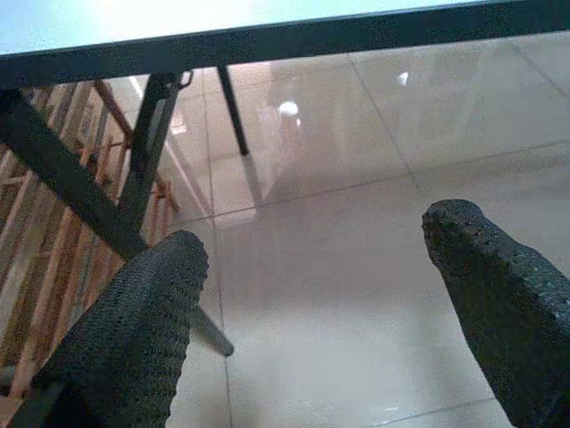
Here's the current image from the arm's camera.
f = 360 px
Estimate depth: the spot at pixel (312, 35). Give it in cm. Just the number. 16.3
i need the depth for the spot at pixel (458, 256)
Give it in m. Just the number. 0.083
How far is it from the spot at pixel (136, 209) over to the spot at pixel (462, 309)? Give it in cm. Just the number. 37.6
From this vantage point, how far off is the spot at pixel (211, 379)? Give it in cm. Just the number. 70.0
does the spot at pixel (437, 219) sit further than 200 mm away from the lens no
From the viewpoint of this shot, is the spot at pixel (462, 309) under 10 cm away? yes
